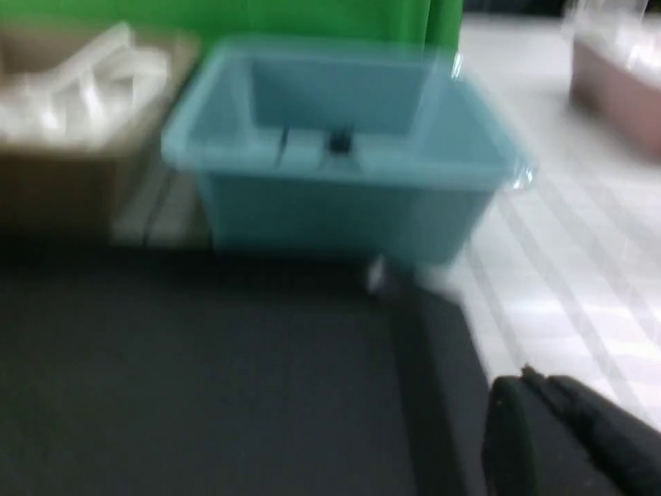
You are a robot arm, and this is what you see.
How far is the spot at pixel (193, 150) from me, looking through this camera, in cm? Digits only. 37.8
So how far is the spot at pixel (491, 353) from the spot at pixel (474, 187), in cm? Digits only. 9.8
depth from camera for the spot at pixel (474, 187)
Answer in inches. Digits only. 14.8
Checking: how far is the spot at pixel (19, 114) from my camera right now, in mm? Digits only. 583
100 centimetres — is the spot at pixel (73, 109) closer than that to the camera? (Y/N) Y.
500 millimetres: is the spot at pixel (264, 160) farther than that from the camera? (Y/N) N.
